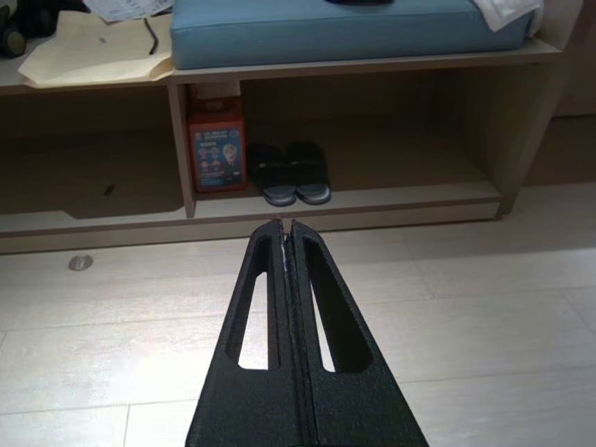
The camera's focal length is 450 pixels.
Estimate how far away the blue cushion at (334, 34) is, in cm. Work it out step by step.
Actual span ≈ 70.3 cm
Edge pixels: (171, 34), (524, 34)
Span in the image = 524 - 171 = 353 px
Depth = focal length · actual span / span in the image = 450 · 70.3 / 353 = 89.6 cm
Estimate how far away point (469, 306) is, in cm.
97.1
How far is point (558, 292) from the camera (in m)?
0.994
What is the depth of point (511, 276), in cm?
103.4
